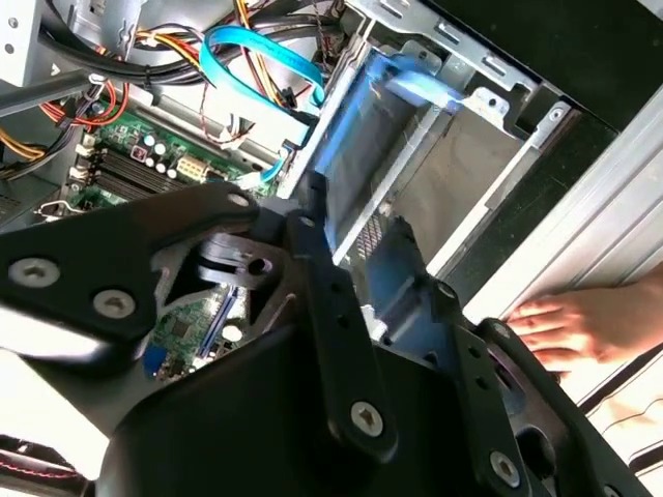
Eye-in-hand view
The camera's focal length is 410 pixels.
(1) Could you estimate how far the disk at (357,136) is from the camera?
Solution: 18.3cm
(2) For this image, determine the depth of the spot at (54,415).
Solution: 6.2cm
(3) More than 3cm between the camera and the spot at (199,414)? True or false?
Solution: True
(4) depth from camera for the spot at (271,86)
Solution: 25.0cm
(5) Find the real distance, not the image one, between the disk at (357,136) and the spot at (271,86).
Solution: 9.6cm
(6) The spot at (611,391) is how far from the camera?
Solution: 46.7cm
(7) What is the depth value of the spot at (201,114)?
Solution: 31.6cm
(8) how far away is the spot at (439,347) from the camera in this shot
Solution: 9.8cm
